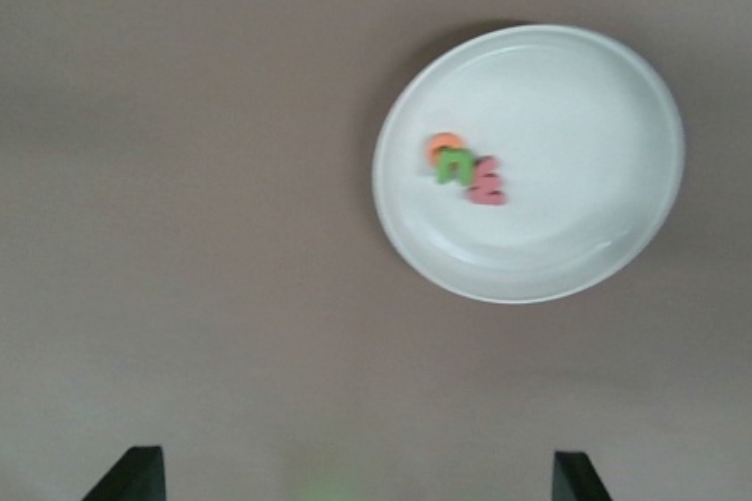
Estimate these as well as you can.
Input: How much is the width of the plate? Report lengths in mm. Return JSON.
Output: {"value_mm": 201}
